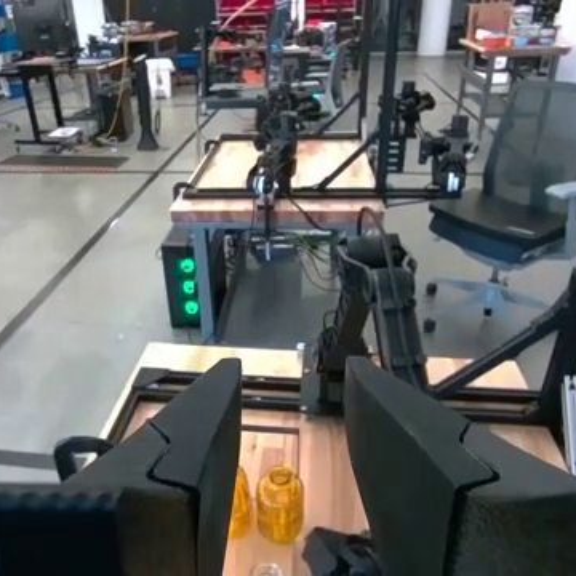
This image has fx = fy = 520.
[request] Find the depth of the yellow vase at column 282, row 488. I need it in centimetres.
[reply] 63.9
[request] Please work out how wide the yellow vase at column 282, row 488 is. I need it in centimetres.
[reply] 5.7
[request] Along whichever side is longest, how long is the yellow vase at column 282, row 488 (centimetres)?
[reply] 10.1
